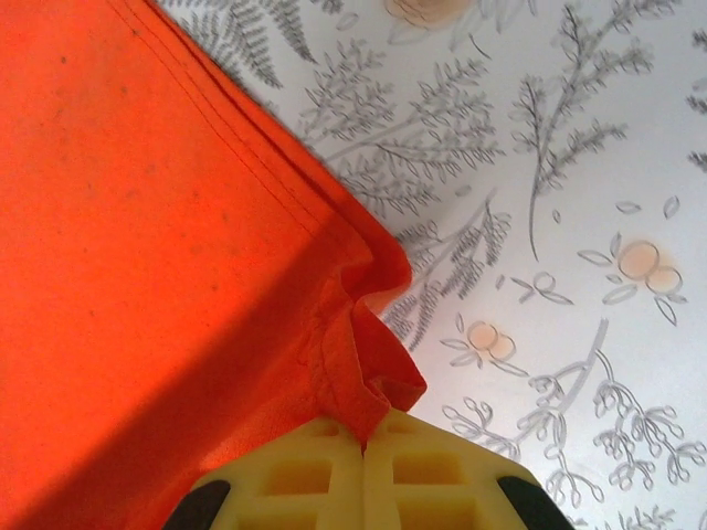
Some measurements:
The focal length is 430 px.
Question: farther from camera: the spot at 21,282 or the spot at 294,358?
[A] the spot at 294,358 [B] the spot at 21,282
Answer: B

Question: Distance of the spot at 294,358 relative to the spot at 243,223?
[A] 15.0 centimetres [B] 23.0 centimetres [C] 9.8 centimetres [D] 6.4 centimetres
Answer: D

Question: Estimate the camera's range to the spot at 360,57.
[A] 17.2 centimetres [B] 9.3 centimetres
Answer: A

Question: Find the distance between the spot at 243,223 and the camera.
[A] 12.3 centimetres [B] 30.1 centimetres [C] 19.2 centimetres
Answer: C

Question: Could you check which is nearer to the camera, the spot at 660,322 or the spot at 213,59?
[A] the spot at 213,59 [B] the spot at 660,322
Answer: B

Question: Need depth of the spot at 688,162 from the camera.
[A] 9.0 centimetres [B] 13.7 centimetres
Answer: B

